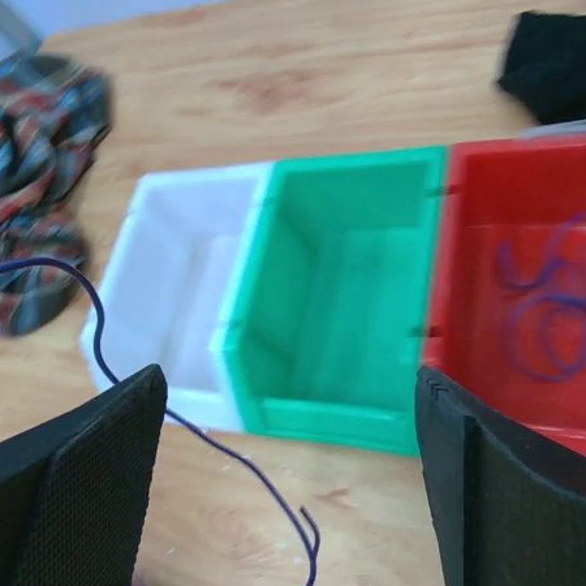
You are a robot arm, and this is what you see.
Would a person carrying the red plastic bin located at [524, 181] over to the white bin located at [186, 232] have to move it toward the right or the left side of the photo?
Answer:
Left
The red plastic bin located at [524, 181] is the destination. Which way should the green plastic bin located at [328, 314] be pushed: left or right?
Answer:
Right
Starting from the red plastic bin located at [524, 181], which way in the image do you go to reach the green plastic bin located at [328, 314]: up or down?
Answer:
Down
